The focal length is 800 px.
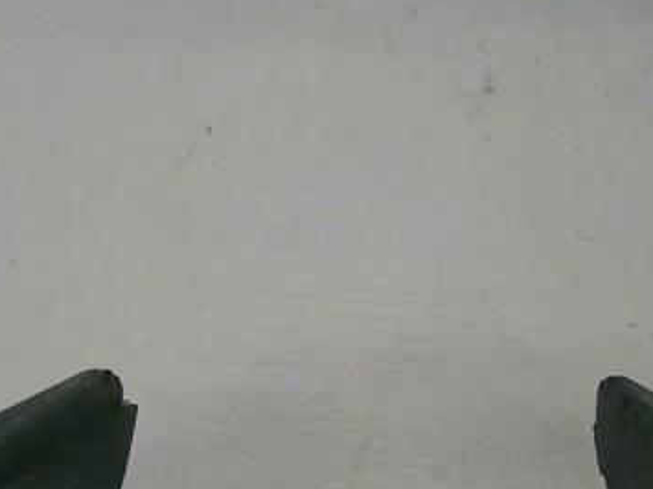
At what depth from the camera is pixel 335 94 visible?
0.279 m

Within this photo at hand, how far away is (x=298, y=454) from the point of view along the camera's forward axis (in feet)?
0.684

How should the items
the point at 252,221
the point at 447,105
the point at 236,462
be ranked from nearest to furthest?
the point at 236,462 < the point at 252,221 < the point at 447,105

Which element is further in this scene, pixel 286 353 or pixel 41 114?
pixel 41 114

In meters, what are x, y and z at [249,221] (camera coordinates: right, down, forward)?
(-0.023, -0.007, 0.251)

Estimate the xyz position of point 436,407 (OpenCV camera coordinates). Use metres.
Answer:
(0.030, 0.045, 0.214)

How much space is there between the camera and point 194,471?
8.17 inches

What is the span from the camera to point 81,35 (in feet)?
0.982

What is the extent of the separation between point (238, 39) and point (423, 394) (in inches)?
5.94

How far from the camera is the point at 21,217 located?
0.255 metres

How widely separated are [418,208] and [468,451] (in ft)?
0.262

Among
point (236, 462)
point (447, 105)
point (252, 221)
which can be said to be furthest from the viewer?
point (447, 105)

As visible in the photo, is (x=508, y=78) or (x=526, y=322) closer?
(x=526, y=322)

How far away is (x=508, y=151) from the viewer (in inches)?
10.30

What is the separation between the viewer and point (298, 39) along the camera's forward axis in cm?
29.4

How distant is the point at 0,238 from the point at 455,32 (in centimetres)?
17.0

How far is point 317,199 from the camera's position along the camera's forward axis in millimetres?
254

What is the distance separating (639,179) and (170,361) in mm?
158

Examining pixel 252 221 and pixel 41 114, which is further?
pixel 41 114

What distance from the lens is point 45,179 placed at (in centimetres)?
26.4

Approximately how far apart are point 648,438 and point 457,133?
0.167 m

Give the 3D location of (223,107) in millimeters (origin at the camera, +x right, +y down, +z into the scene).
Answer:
(-34, -46, 277)

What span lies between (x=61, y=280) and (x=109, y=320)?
0.021 meters
